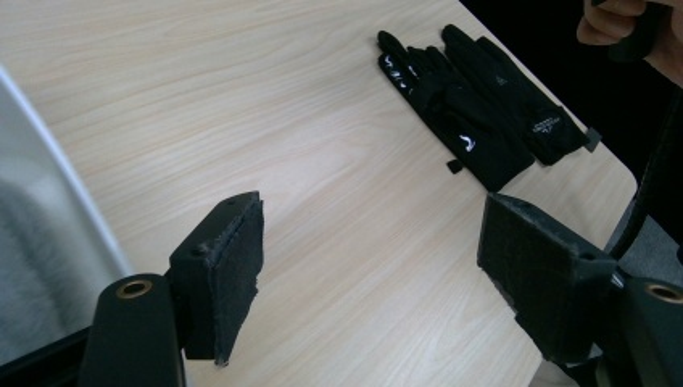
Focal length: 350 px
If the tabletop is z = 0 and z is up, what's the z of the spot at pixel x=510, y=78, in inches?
0.6
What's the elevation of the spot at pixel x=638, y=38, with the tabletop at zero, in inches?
6.3
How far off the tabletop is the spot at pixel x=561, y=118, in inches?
0.8
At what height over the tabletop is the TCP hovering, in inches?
6.0
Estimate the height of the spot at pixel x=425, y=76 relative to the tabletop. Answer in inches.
0.6
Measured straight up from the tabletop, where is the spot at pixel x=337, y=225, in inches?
0.0
